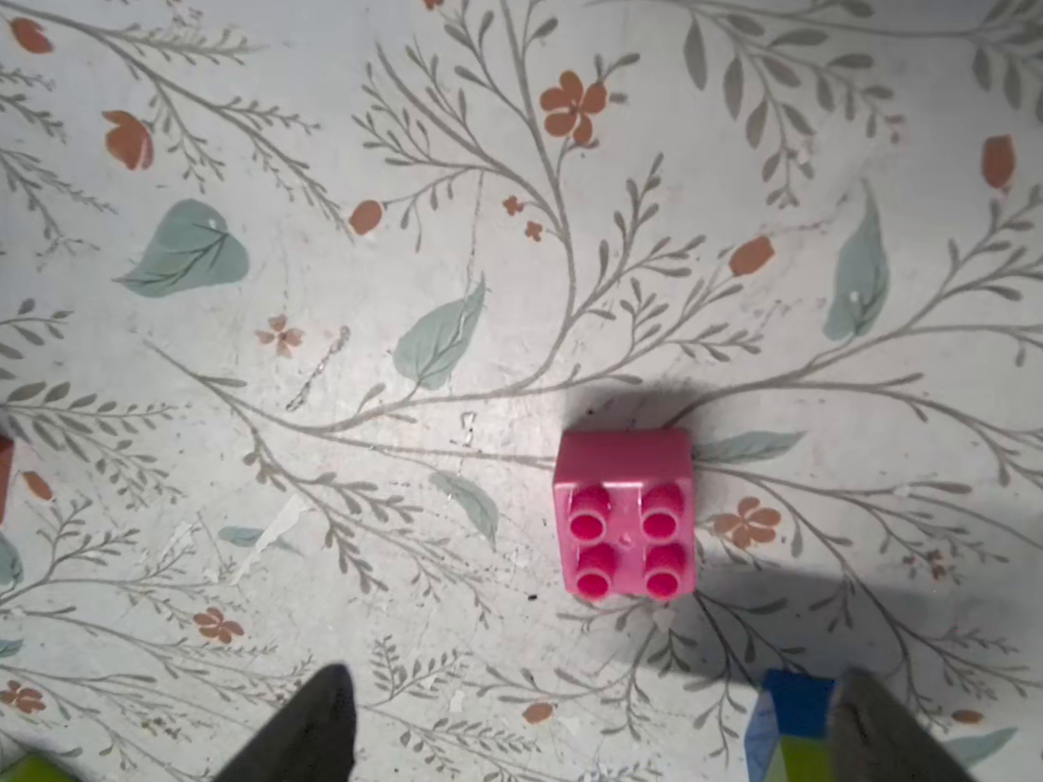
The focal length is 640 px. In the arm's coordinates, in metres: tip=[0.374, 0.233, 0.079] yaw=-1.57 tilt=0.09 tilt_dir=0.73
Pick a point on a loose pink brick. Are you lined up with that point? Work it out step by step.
Loose pink brick: at (626, 514)
Going straight down, the gripper lands at: (618, 488)
Gap right in the image ≈ 0.002 m
Gap up in the image ≈ -0.007 m
Image right, in the arm's axes = (cos(yaw), sin(yaw)) = (cos(-1.57), sin(-1.57)) = (0.001, -1.000)
Image up, in the arm's axes = (-sin(yaw), cos(yaw)) = (1.000, 0.001)
Move = gap right · image right + gap up · image up = 0.002 · (0.001, -1.000) + (-0.007) · (1.000, 0.001) = (-0.007, -0.002) m
New position = tip + move = (0.374, 0.233) + (-0.007, -0.002) = (0.367, 0.231) m
Distance to move = √((-0.007)² + (-0.002)²) = 0.007 m
Lined up (within 0.02 m)? 0.007 < 0.02, so yes
